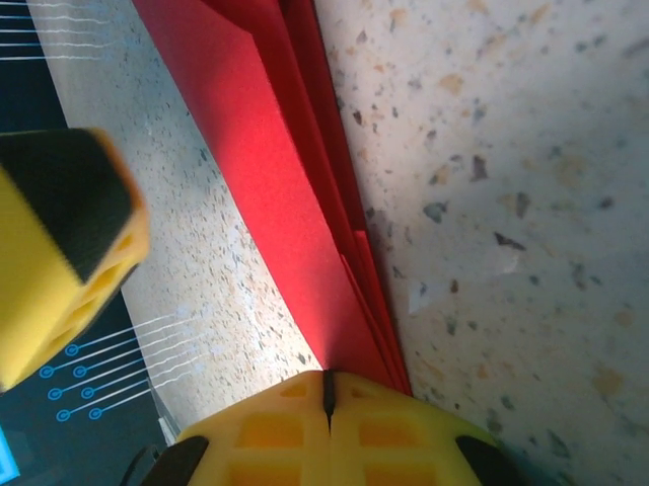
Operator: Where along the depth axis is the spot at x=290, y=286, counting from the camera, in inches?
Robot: About 3.9 in
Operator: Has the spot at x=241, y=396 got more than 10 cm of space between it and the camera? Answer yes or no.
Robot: Yes
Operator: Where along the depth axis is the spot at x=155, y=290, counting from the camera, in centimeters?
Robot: About 30.7 cm
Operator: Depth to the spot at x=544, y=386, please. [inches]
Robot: About 2.1 in
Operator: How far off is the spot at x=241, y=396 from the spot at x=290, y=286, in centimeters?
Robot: About 10.6 cm
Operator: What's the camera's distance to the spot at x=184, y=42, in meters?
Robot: About 0.102 m
